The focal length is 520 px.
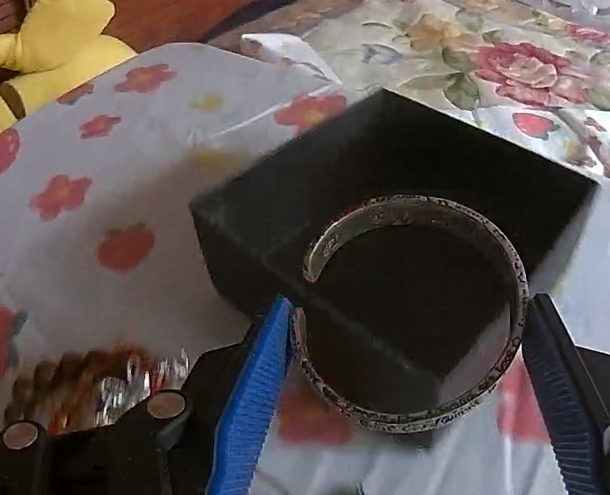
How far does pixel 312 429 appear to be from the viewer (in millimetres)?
199

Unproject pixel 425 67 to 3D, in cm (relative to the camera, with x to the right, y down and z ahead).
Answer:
(22.9, -35.0, 94.4)

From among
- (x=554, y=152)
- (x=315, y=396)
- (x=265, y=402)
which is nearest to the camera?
(x=265, y=402)

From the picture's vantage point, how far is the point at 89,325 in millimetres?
243

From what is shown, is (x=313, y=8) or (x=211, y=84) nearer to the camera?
(x=211, y=84)

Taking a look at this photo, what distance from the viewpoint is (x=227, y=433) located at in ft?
0.27

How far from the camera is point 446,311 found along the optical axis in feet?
0.69

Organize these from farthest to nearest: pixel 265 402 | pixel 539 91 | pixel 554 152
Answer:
1. pixel 539 91
2. pixel 554 152
3. pixel 265 402

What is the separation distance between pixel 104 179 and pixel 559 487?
30.8cm

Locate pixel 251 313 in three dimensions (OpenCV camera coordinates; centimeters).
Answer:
(-2.4, 2.9, 22.5)

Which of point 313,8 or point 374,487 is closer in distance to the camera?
point 374,487

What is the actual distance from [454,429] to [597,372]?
4.68 inches

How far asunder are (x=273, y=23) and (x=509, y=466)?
1032 millimetres

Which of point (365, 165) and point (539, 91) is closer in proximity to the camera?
point (365, 165)

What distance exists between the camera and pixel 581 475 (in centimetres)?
7.1

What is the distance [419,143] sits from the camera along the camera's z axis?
256 mm

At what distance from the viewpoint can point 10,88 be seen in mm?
622

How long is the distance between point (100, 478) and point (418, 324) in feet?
0.51

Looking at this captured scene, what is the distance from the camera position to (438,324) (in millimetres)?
206

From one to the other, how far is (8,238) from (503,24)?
1.16m

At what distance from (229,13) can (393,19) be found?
1.315 ft

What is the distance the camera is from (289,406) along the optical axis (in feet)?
0.68

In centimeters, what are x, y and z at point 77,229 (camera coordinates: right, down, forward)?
(-13.9, -0.7, 29.3)
